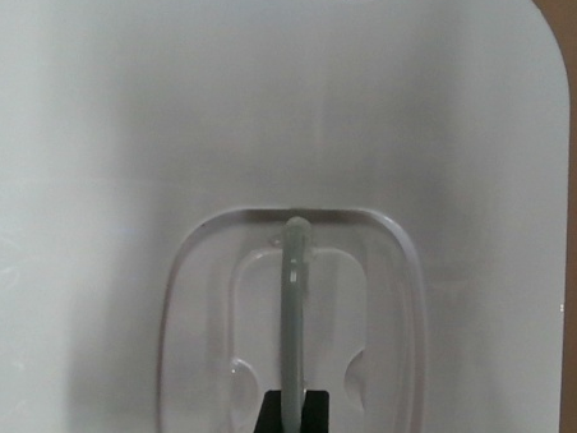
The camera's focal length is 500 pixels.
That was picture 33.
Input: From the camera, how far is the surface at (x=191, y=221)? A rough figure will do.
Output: 18 cm.
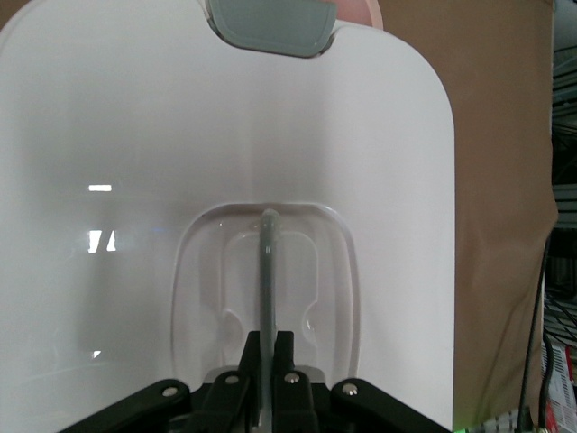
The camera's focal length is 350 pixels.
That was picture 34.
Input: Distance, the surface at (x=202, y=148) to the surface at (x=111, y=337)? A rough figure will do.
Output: 10 cm.
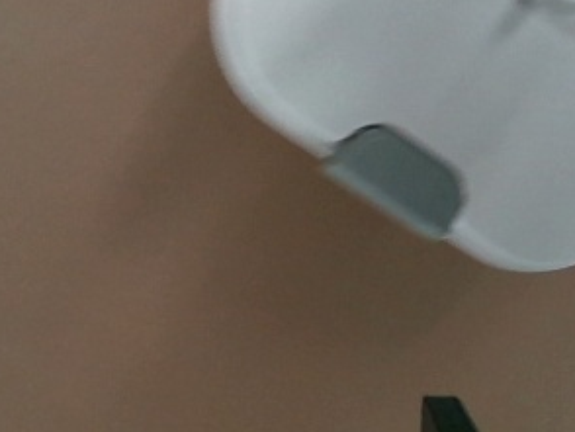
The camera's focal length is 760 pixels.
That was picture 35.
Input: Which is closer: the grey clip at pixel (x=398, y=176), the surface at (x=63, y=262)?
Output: The grey clip at pixel (x=398, y=176).
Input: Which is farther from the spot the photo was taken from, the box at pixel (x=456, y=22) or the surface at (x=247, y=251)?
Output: The surface at (x=247, y=251).
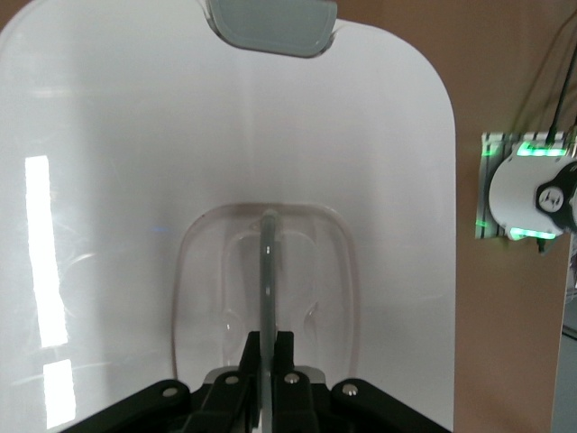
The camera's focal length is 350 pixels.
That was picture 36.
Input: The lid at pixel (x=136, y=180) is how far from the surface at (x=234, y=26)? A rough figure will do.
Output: 9 cm.
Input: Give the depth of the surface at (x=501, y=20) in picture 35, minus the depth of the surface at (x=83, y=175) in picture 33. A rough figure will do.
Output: 14 cm.
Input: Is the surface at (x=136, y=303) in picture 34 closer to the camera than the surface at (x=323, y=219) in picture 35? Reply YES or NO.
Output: YES.
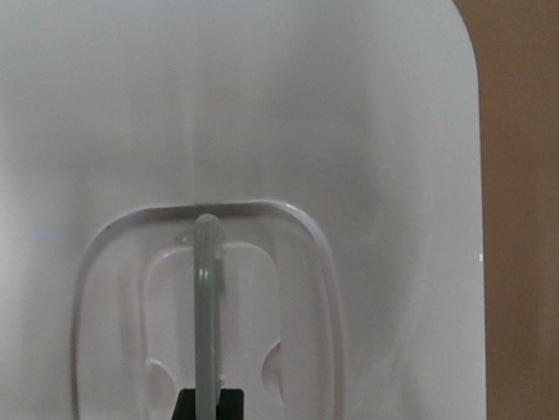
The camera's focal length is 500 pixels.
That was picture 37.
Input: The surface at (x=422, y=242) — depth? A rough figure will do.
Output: 21 cm.
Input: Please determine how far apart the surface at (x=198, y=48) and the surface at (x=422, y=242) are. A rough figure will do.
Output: 12 cm.
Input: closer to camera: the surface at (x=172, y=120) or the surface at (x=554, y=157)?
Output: The surface at (x=172, y=120).
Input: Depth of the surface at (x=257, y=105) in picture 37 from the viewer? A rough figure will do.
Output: 19 cm.
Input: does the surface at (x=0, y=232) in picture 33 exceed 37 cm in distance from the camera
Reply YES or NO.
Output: NO.
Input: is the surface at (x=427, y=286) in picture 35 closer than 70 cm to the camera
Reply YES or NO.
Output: YES.
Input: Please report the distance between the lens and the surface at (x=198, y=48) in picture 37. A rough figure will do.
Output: 19 cm.
